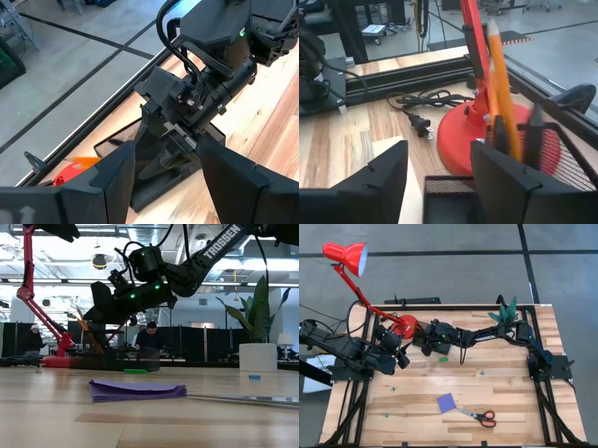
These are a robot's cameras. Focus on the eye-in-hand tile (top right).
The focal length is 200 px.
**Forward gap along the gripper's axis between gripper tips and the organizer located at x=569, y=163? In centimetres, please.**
I'd say 10.5 cm.

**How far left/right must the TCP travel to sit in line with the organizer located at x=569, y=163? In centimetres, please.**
I'd say 16.5 cm to the right.

